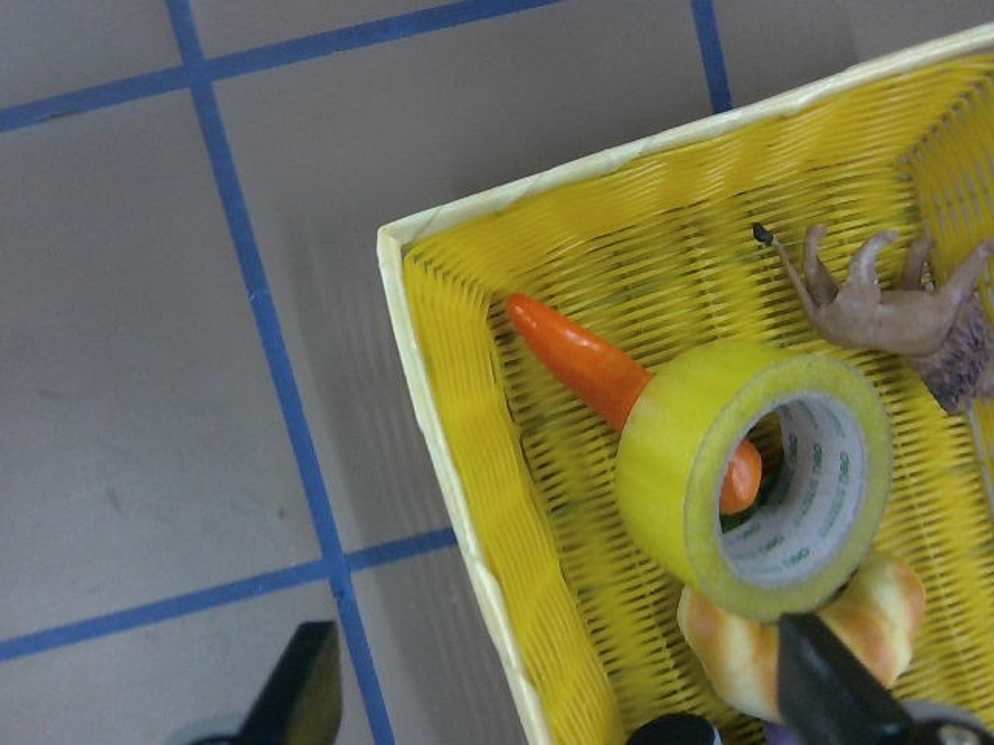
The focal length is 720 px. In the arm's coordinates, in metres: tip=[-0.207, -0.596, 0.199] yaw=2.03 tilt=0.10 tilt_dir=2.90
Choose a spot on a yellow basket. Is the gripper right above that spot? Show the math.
Yellow basket: at (468, 514)
Where the gripper would land: (505, 490)
Offset right in the image ≈ -0.017 m
Offset up in the image ≈ -0.004 m
Image right, in the arm's axes = (cos(yaw), sin(yaw)) = (cos(2.03), sin(2.03)) = (-0.443, 0.896)
Image up, in the arm's axes = (-sin(yaw), cos(yaw)) = (-0.896, -0.443)
Move = offset right × image right + offset up × image up = -0.017 × (-0.443, 0.896) + (-0.004) × (-0.896, -0.443) = (0.011, -0.013) m
Target = tip + move = (-0.207, -0.596) + (0.011, -0.013) = (-0.196, -0.609) m
Length of the move = √(0.011² + (-0.013)²) = 0.017 m
Lined up (within 0.02 m)? 0.017 < 0.02, so yes
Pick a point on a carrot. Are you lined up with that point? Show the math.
Carrot: at (583, 357)
Where the gripper would land: (505, 490)
Offset right in the image ≈ 0.036 m
Offset up in the image ≈ 0.058 m
Image right, in the arm's axes = (cos(yaw), sin(yaw)) = (cos(2.03), sin(2.03)) = (-0.443, 0.896)
Image up, in the arm's axes = (-sin(yaw), cos(yaw)) = (-0.896, -0.443)
Move = offset right × image right + offset up × image up = 0.036 × (-0.443, 0.896) + 0.058 × (-0.896, -0.443) = (-0.068, 0.007) m
Target = tip + move = (-0.207, -0.596) + (-0.068, 0.007) = (-0.275, -0.589) m
Length of the move = √((-0.068)² + 0.007²) = 0.068 m
Lined up (within 0.02 m)? 0.068 ≥ 0.02, so no
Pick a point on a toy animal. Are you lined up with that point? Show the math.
Toy animal: at (893, 303)
Where the gripper would land: (505, 490)
Offset right in the image ≈ 0.176 m
Offset up in the image ≈ 0.079 m
Image right, in the arm's axes = (cos(yaw), sin(yaw)) = (cos(2.03), sin(2.03)) = (-0.443, 0.896)
Image up, in the arm's axes = (-sin(yaw), cos(yaw)) = (-0.896, -0.443)
Move = offset right × image right + offset up × image up = 0.176 × (-0.443, 0.896) + 0.079 × (-0.896, -0.443) = (-0.149, 0.123) m
Target = tip + move = (-0.207, -0.596) + (-0.149, 0.123) = (-0.356, -0.473) m
Length of the move = √((-0.149)² + 0.123²) = 0.193 m
Lined up (within 0.02 m)? 0.193 ≥ 0.02, so no
